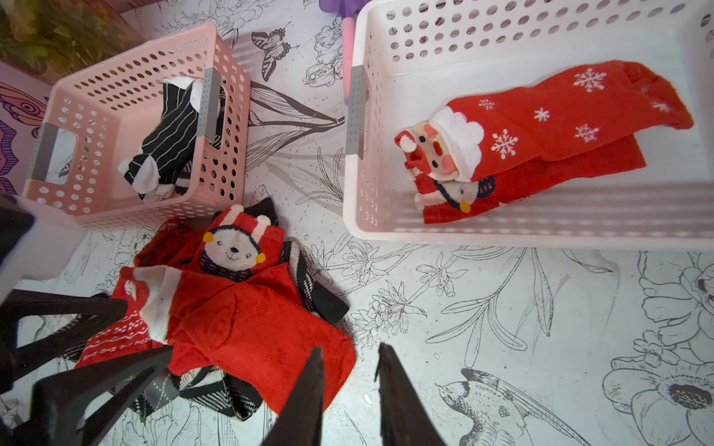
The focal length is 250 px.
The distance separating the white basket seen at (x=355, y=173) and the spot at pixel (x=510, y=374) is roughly 8.0 in.
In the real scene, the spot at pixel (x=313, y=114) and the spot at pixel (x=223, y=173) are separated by 5.2 in, point to point.
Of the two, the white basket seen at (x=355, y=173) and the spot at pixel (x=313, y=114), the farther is the spot at pixel (x=313, y=114).
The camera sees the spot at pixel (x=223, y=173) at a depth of 11.6 in.
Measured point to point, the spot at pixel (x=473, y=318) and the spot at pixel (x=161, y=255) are 13.0 in apart.
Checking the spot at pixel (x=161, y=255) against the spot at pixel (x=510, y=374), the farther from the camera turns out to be the spot at pixel (x=161, y=255).
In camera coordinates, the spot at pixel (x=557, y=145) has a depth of 8.3 in.
